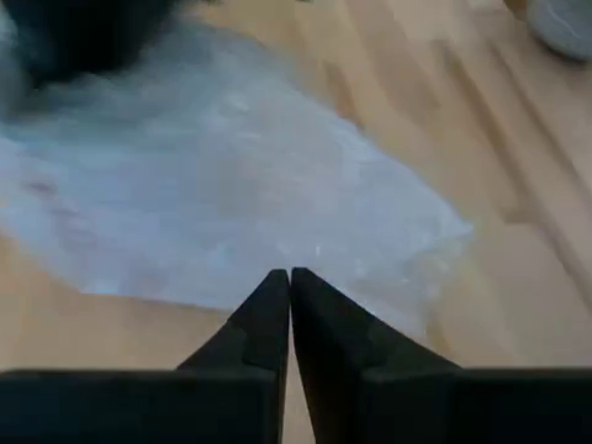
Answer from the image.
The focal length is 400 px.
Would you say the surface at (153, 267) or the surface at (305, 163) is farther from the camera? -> Depth comparison of the surface at (153, 267) and the surface at (305, 163): the farther is the surface at (305, 163).
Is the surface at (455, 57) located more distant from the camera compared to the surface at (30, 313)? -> Yes.
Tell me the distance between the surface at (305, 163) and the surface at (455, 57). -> The distance separating the surface at (305, 163) and the surface at (455, 57) is roughly 18.7 cm.
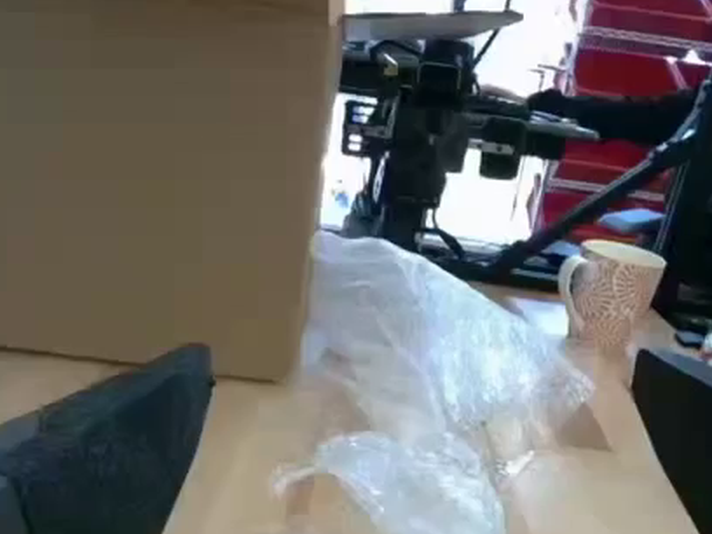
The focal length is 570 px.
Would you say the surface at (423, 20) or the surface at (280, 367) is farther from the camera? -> Depth comparison of the surface at (423, 20) and the surface at (280, 367): the farther is the surface at (423, 20).
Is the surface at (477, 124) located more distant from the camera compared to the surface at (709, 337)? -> Yes.
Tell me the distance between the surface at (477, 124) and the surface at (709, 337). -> The distance separating the surface at (477, 124) and the surface at (709, 337) is roughly 30.1 cm.
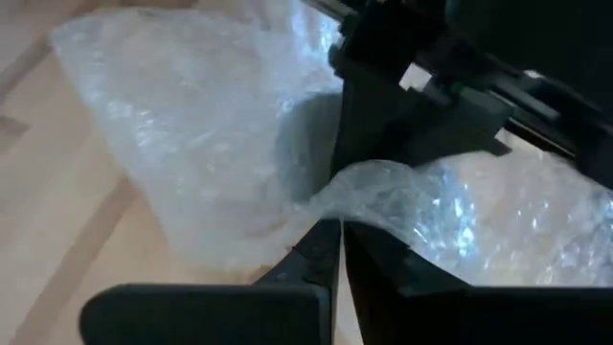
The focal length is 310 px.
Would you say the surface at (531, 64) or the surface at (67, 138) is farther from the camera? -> Depth comparison of the surface at (531, 64) and the surface at (67, 138): the farther is the surface at (67, 138).
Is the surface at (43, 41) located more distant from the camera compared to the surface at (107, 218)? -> Yes.
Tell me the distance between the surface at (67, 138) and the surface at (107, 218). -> The distance separating the surface at (67, 138) and the surface at (107, 218) is roughly 6.9 cm.
